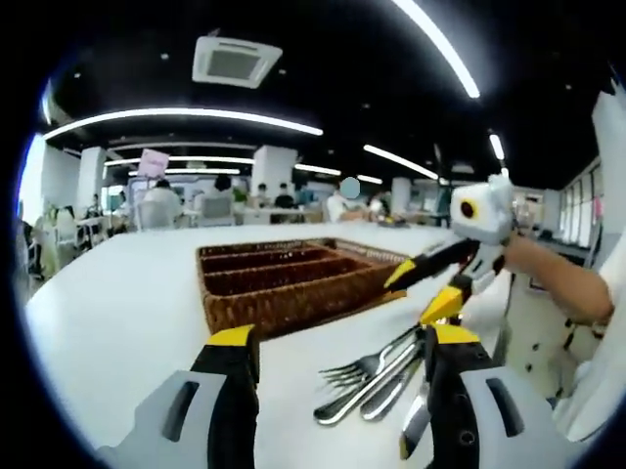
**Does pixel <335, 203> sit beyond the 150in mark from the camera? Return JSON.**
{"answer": false}

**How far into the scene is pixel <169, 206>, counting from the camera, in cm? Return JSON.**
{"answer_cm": 157.6}

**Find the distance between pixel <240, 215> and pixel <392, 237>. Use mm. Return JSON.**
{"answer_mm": 2322}

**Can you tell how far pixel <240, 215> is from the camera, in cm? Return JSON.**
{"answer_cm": 265.1}

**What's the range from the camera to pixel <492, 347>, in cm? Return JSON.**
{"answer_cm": 16.4}

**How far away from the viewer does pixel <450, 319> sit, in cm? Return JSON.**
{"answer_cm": 23.0}

